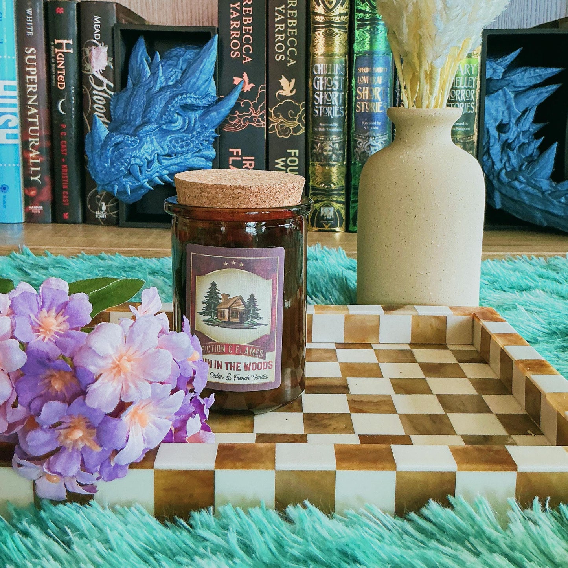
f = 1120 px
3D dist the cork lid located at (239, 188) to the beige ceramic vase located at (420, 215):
21 cm
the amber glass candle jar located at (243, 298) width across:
7 cm
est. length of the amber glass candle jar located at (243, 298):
13 cm
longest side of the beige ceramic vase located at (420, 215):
14 cm
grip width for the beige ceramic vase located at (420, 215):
9 cm
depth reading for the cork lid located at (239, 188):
60 cm
